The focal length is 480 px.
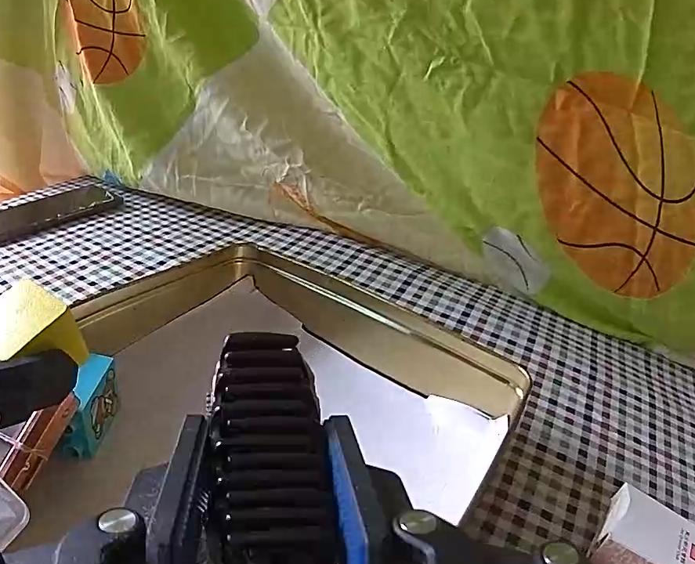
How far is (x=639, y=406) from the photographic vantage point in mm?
295

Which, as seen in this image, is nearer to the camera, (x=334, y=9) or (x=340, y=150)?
(x=334, y=9)

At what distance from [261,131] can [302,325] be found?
0.697ft

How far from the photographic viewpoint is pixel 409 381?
265 mm

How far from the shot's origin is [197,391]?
0.232m

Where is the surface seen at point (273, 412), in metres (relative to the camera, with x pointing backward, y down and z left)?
(-0.110, 0.031, 0.017)

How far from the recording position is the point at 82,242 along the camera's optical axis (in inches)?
14.69

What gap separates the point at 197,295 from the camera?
0.278 m

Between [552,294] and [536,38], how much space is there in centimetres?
20.3

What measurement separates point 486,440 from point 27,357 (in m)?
0.207

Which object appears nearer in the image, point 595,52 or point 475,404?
point 475,404

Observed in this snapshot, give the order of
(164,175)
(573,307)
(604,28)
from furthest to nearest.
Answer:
(164,175)
(573,307)
(604,28)

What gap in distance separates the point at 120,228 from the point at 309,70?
22.4 cm

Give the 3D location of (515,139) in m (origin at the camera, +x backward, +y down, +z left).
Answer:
(-0.329, -0.104, -0.126)

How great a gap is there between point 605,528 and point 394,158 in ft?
1.006

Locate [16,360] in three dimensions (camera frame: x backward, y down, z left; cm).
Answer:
(-11.3, 2.2, 9.4)

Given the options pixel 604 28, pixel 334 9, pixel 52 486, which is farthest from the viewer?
pixel 334 9

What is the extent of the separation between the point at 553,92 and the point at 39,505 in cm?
38.4

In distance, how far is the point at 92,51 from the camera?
1.347 ft

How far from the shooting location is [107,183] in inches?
20.04

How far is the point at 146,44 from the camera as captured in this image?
406mm

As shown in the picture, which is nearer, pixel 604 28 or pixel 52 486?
pixel 52 486

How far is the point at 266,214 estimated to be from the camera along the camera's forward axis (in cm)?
45.8
